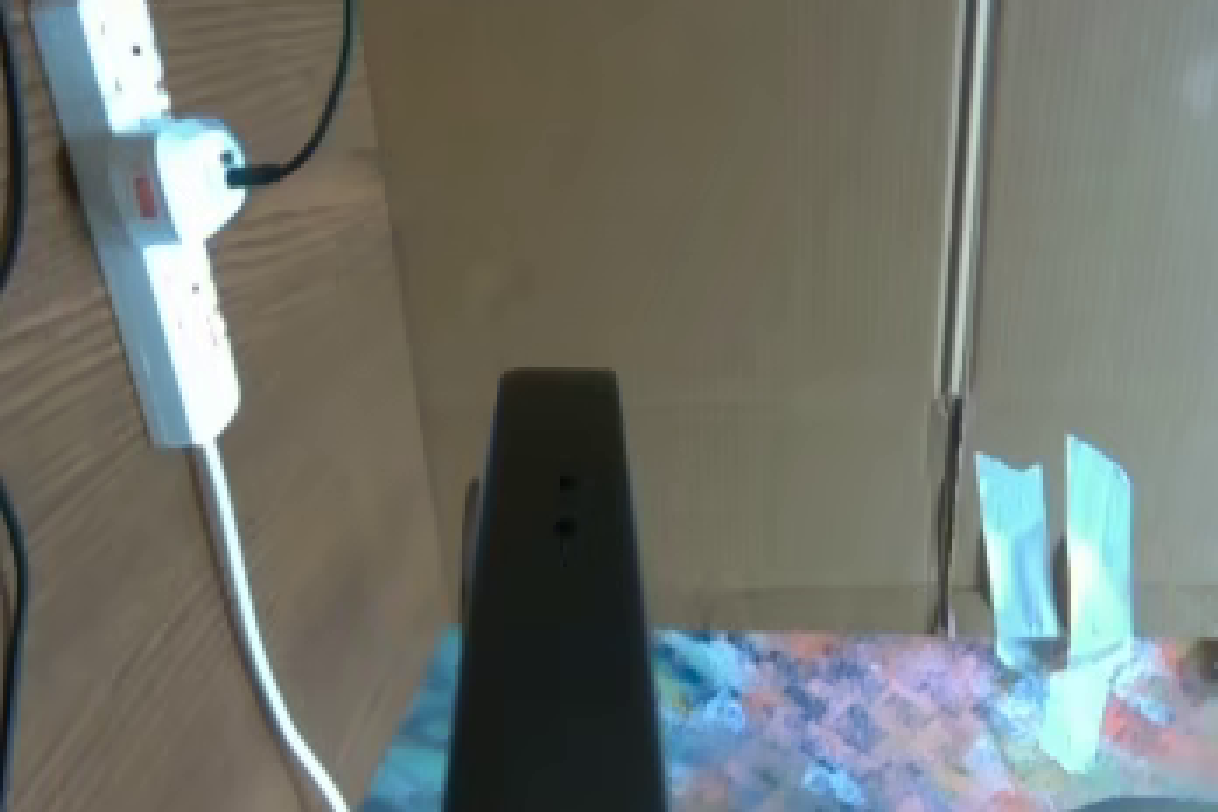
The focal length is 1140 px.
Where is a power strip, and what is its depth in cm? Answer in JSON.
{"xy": [152, 159], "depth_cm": 47.7}
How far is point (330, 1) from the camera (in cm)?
78.4
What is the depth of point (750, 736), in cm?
109.3
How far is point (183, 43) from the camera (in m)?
0.593
